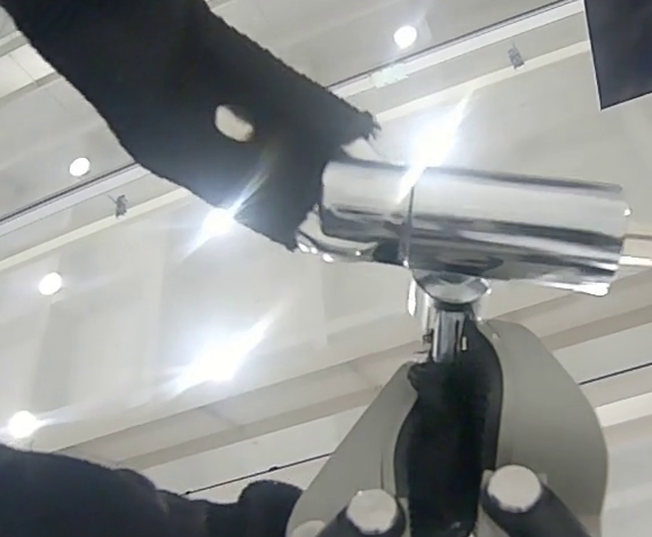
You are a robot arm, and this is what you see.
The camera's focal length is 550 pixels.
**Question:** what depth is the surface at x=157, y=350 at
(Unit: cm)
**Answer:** Looks like 487.9 centimeters.

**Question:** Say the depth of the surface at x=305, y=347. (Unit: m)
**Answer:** It's 4.334 meters away.

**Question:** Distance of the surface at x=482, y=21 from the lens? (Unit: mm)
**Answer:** Estimated at 4472 millimeters.

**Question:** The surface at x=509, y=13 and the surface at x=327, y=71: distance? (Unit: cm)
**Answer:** The distance is about 154.0 centimeters.

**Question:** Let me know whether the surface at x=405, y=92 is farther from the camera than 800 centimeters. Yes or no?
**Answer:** No

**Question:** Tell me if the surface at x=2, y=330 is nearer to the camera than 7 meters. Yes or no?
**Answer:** Yes

